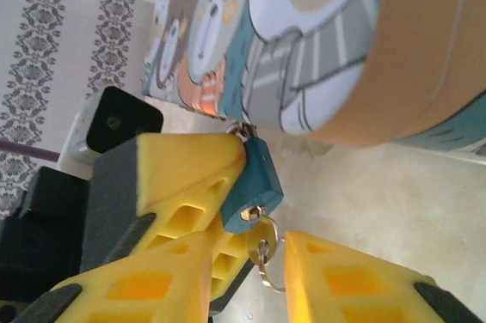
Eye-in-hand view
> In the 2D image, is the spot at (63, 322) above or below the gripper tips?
below
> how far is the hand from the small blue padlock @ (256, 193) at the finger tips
0.018 metres
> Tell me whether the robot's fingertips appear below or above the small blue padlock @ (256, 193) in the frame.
below
